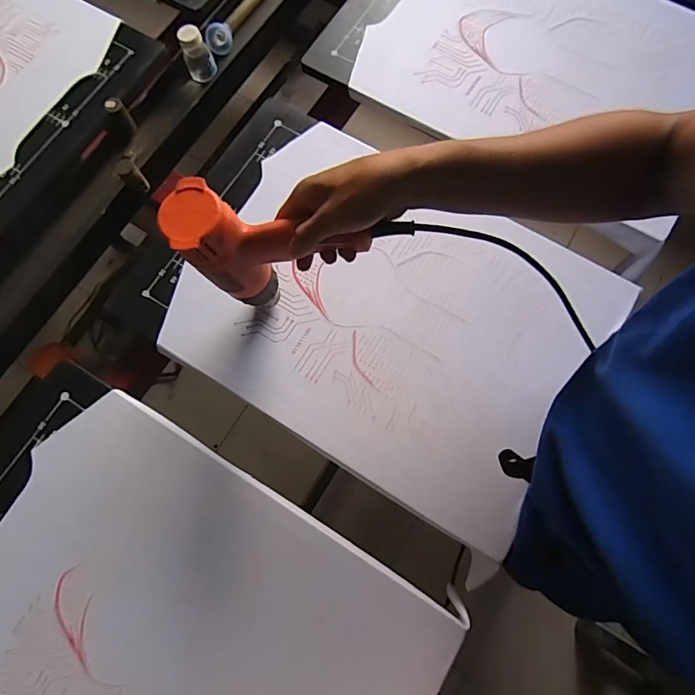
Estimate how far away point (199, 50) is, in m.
0.66
